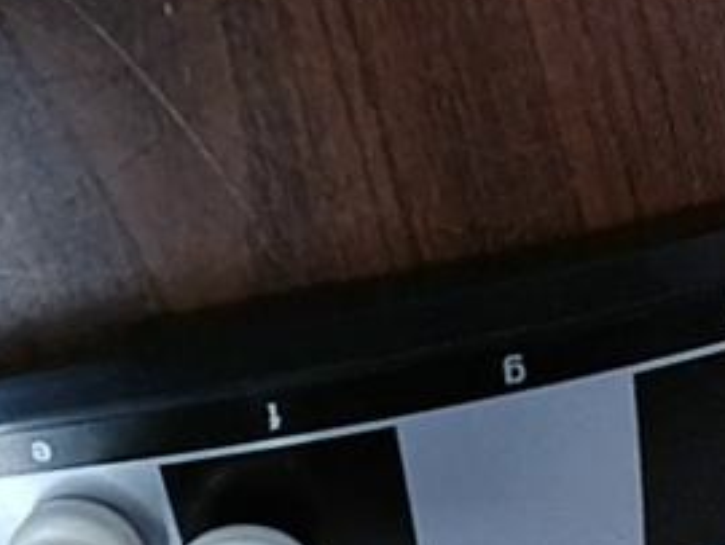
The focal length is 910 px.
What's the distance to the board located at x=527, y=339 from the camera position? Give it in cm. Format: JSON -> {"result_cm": 11.4}
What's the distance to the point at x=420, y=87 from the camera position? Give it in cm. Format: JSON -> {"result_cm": 12.1}
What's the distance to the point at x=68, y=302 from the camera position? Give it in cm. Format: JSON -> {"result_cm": 12.8}
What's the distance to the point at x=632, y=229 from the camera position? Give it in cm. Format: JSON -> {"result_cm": 12.2}
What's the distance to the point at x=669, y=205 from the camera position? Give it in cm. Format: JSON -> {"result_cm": 12.6}
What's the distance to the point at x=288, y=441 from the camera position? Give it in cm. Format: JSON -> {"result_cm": 11.6}
